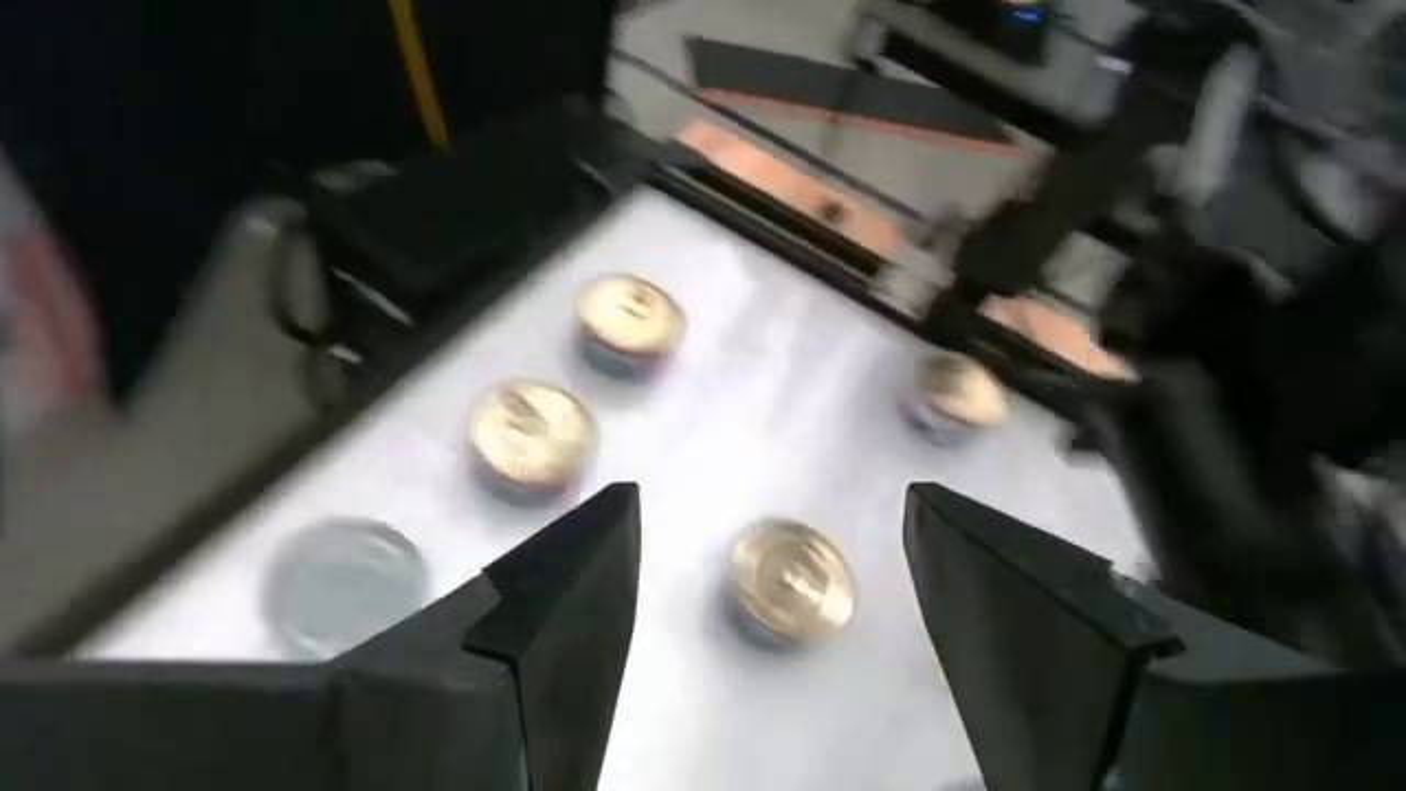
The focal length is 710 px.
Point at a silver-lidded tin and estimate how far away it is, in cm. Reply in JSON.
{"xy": [530, 420], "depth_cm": 51.8}
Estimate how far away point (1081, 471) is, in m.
0.70
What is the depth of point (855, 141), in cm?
235.9
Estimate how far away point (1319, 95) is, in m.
0.32
